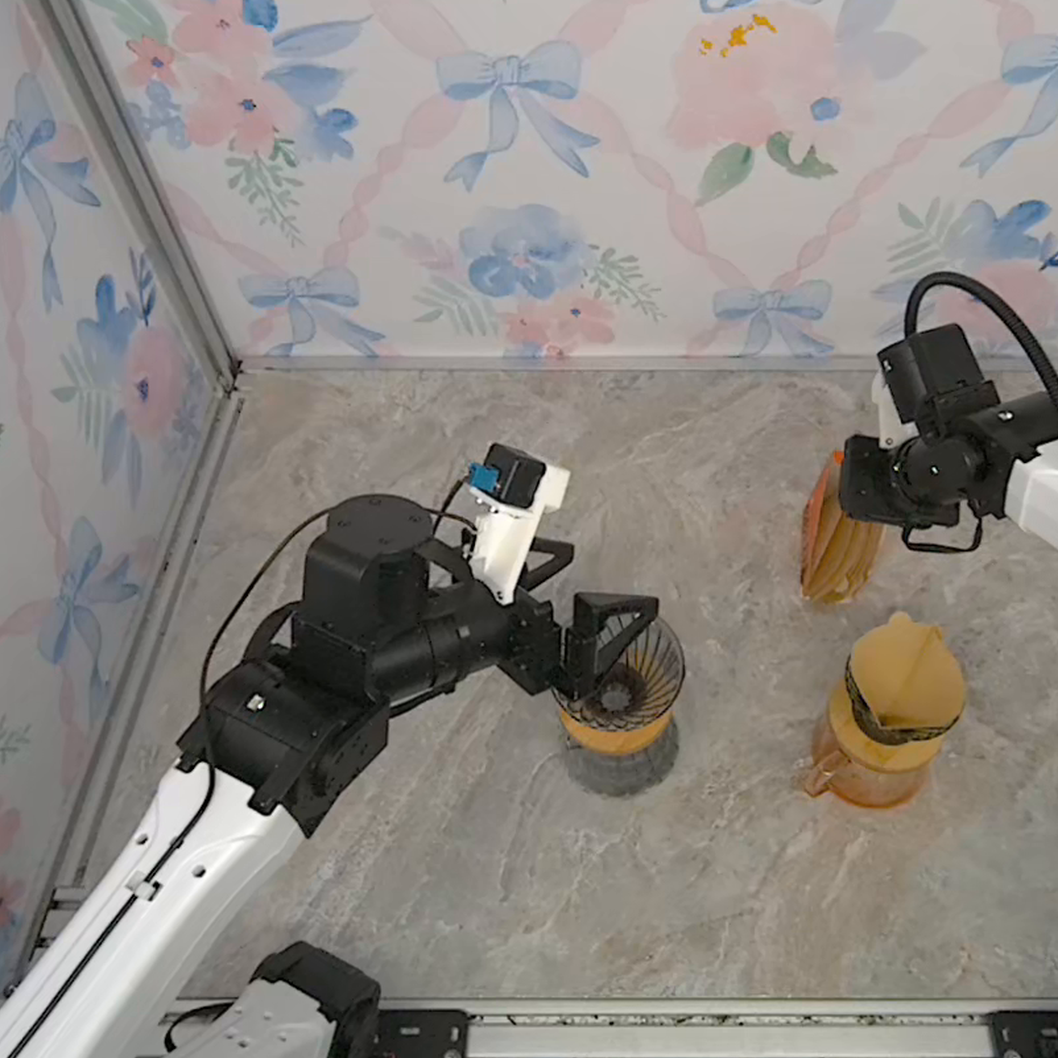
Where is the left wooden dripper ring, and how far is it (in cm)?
(628, 740), 81.5 cm
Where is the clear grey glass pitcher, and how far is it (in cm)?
(635, 772), 86.1 cm
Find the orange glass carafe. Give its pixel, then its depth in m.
(860, 786), 0.894 m
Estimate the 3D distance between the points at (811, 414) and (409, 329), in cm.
51.6
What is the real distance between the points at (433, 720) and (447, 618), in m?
0.39
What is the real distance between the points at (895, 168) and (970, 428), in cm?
52.5
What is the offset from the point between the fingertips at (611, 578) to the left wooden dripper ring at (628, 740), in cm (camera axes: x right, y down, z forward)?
1.1, 14.8, 11.8
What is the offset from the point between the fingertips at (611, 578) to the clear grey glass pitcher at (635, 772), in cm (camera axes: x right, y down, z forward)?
1.6, 18.8, 16.5
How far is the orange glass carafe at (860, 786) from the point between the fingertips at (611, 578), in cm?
36.4
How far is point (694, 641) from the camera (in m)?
1.00
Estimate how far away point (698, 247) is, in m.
1.16
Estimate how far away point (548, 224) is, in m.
1.14
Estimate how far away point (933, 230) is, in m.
1.15
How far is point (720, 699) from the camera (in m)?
0.96
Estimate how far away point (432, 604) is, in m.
0.59
